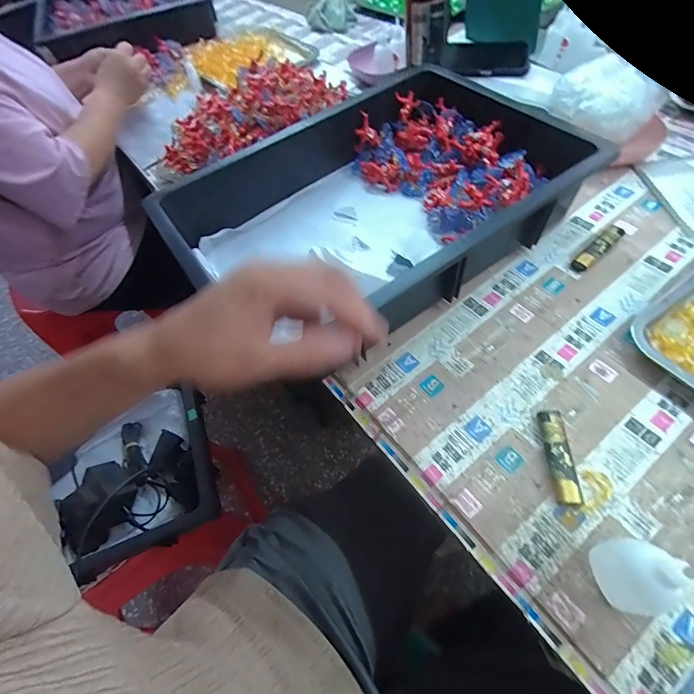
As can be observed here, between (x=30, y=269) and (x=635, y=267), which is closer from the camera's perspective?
(x=635, y=267)

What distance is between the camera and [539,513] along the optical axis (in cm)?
31.1

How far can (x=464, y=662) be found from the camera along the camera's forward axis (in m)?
0.40

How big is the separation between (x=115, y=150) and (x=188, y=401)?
0.51 meters

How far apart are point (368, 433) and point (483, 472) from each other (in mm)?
110

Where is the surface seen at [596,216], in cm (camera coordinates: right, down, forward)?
(31.3, -16.4, 47.2)

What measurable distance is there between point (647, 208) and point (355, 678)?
0.62m

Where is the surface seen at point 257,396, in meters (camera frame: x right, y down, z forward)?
(-0.290, 0.162, 1.222)

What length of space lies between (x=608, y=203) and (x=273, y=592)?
2.024 ft

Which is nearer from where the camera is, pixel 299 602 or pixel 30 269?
pixel 299 602

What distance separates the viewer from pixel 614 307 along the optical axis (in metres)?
0.40

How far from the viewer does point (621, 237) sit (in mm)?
447

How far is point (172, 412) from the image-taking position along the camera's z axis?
673 millimetres

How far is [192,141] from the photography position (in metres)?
0.57

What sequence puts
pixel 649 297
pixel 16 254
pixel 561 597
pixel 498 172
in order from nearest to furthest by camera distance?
pixel 561 597 < pixel 649 297 < pixel 498 172 < pixel 16 254

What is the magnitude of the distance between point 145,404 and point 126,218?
41.3 centimetres

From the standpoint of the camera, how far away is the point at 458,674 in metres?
0.40

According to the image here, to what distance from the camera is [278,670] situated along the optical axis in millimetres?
321

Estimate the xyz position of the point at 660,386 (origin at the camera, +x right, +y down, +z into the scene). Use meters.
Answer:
(0.295, 0.038, 0.354)

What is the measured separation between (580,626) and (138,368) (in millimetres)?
349

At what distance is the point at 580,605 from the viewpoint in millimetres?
277

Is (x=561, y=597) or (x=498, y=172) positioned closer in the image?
(x=561, y=597)

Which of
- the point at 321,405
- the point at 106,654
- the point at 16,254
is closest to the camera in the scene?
the point at 106,654
